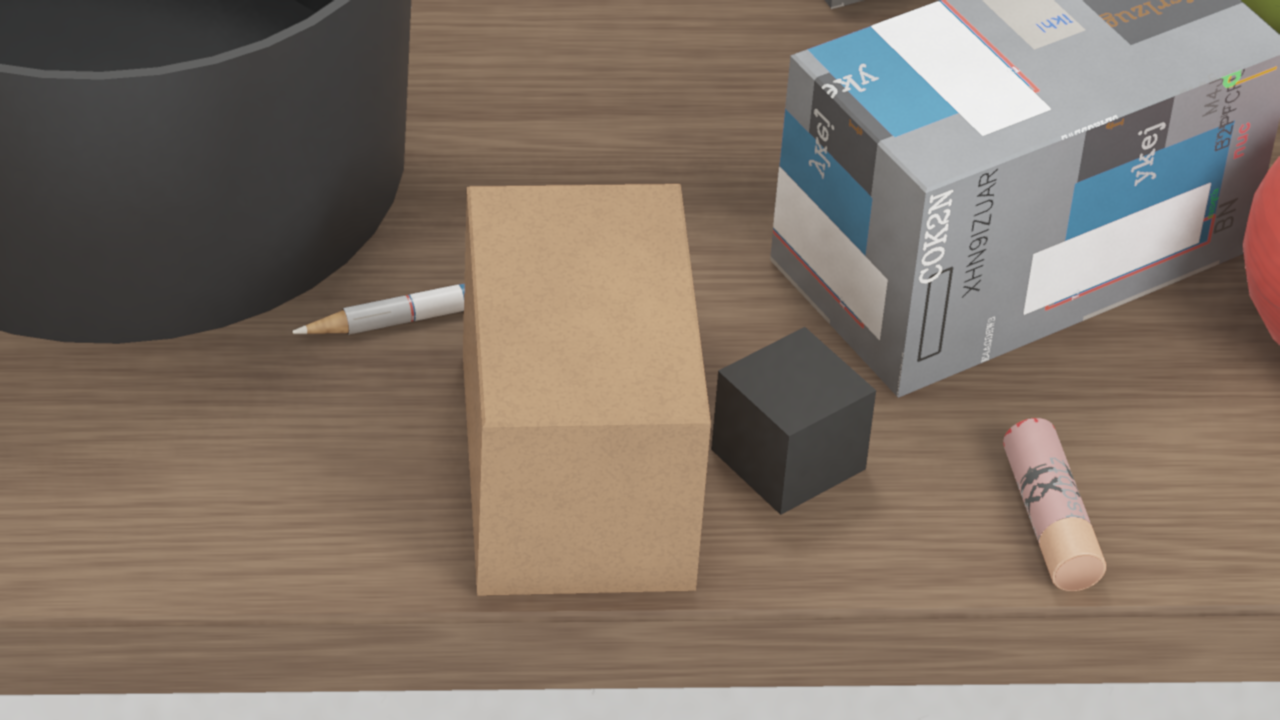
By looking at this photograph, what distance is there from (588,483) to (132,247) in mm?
149

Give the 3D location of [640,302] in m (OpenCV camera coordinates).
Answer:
(0.000, -0.015, 0.949)

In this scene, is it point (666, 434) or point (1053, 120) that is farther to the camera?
point (1053, 120)

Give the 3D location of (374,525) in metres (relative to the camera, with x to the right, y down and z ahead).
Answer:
(-0.069, 0.043, 0.975)

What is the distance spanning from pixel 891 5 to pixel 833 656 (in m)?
0.25

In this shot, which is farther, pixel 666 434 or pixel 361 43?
pixel 361 43

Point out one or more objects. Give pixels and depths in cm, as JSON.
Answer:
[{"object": "battery", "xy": [1054, 505], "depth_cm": 97.3}, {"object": "box", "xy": [1017, 169], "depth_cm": 98.2}]

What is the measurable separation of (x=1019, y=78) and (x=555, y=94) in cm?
16.3

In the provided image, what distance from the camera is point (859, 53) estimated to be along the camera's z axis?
100.4 cm

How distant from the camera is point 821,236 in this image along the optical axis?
102.3 centimetres

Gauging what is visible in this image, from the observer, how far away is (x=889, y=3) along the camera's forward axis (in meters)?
1.14

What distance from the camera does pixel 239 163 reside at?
986 mm

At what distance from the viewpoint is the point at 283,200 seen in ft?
3.30

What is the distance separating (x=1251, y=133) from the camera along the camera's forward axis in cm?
103.1

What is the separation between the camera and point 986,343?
1024mm

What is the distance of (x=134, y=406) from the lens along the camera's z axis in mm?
1002

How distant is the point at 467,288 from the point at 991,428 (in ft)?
0.48
